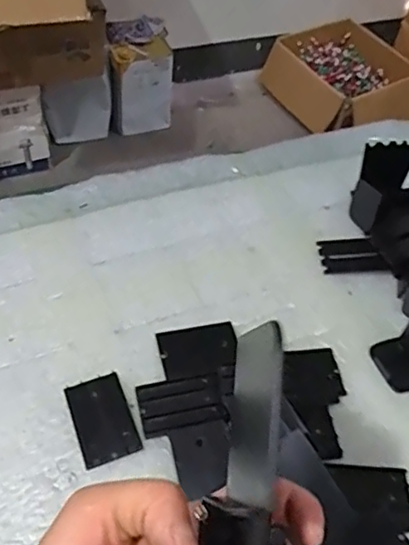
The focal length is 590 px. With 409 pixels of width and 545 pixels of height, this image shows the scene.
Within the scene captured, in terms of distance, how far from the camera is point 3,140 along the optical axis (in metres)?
1.58

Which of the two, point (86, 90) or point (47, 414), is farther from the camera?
point (86, 90)

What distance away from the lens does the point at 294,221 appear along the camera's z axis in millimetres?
493

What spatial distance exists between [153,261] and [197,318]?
0.06m

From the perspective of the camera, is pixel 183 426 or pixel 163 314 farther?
pixel 163 314

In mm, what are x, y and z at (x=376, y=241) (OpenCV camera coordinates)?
(135, -25, 469)

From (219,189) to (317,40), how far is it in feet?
5.35

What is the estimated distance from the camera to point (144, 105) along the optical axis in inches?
67.88

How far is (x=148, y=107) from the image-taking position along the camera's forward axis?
1.74 meters

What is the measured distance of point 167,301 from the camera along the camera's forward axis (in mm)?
431

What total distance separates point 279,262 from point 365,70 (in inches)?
63.57

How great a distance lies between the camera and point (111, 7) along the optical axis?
5.278ft

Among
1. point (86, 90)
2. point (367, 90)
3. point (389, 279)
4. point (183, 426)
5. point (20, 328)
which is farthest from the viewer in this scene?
point (367, 90)

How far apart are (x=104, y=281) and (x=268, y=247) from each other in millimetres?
133

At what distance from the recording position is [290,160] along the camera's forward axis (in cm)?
55.1

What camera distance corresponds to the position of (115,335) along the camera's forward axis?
411mm

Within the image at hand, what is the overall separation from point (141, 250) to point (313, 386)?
0.544ft

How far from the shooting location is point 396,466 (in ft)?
1.21

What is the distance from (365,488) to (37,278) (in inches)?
10.35

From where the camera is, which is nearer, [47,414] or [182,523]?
[182,523]

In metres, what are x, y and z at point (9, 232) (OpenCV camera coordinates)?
(-0.156, -0.032, 0.466)

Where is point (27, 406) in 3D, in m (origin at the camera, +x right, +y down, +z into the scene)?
(-0.111, 0.084, 0.374)

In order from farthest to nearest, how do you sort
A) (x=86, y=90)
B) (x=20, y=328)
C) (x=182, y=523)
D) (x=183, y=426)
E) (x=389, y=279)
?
(x=86, y=90)
(x=389, y=279)
(x=20, y=328)
(x=183, y=426)
(x=182, y=523)
